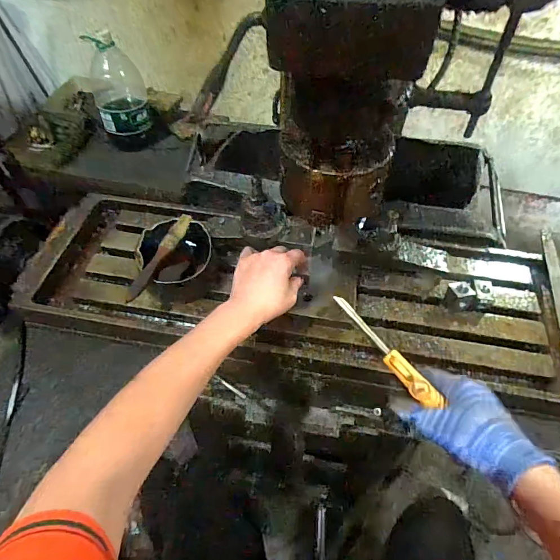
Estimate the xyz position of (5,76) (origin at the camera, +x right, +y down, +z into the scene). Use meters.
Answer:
(-1.245, -0.922, 1.765)

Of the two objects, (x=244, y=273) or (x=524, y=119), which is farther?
(x=524, y=119)

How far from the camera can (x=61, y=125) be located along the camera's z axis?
158.5 centimetres

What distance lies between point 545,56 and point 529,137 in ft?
0.938

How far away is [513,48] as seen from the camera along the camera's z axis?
1.293 meters

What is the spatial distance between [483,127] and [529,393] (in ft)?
4.514

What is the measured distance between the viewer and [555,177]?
161.1 centimetres

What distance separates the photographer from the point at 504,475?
326 millimetres

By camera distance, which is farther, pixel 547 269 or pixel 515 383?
pixel 547 269

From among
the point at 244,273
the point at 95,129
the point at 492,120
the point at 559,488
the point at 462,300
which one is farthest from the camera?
the point at 95,129

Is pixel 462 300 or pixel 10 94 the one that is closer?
pixel 462 300

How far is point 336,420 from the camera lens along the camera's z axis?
61.2 centimetres

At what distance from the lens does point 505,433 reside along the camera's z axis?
1.133 feet

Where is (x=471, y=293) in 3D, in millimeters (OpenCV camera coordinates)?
(257, 18, 520)

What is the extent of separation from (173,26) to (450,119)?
1.143 metres

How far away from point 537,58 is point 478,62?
0.623 ft

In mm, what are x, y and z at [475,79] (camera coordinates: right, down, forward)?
(685, -705, 1364)

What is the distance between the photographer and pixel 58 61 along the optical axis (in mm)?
1838

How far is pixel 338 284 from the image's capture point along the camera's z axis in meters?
0.536

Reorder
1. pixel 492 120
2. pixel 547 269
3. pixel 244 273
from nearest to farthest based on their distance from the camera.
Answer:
pixel 244 273
pixel 547 269
pixel 492 120

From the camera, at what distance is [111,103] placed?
52.53 inches

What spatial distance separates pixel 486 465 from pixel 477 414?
0.041m

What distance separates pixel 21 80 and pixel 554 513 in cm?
233.7
